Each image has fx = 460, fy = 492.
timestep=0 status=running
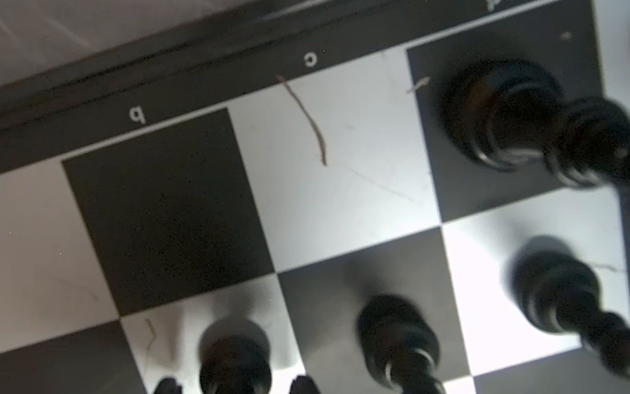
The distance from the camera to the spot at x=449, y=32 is 9.1 centimetres.
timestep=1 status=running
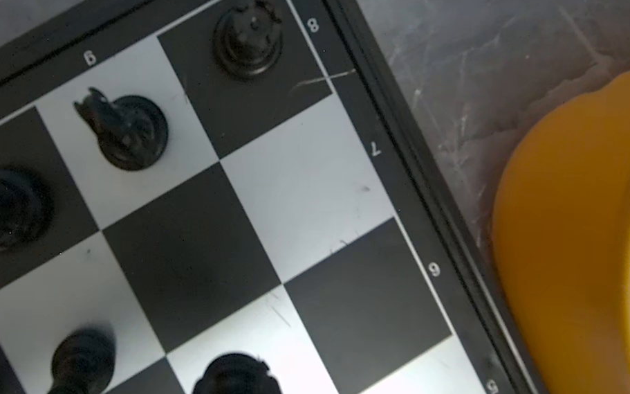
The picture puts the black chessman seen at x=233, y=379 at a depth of 9.5 centimetres.
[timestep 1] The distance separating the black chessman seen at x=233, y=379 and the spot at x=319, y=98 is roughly 6.8 centimetres.
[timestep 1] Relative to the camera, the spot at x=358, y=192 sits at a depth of 13.1 centimetres.
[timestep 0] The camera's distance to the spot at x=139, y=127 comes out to 8.7 centimetres.
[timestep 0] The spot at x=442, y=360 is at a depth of 11.4 centimetres.
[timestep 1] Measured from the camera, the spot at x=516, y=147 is 16.3 centimetres away.
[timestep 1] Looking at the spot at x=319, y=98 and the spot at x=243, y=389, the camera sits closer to the spot at x=243, y=389.
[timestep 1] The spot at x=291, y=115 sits 12.4 centimetres from the camera.
